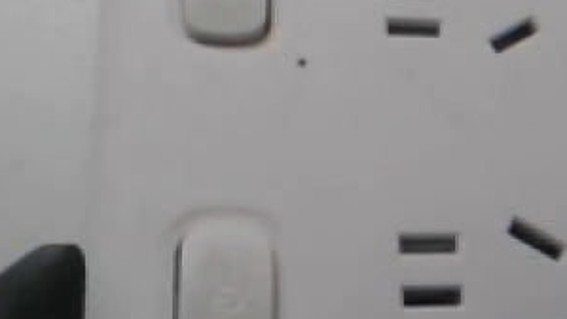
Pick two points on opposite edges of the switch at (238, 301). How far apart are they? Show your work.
Real size ≈ 1.1 cm
Endpoints: (177, 301), (275, 301)
Size in the image = 275 − 177 = 98 px
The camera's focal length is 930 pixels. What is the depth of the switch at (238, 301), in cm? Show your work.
Depth = focal length × real size / size in the image = 930 × 1.1 / 98 = 10.4 cm
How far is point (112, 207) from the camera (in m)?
0.11
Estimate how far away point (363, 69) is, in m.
0.12
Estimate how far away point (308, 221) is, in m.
0.11
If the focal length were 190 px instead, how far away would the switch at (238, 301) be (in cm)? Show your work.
Depth = focal length × real size / size in the image = 190 × 1.1 / 98 = 2.1 cm
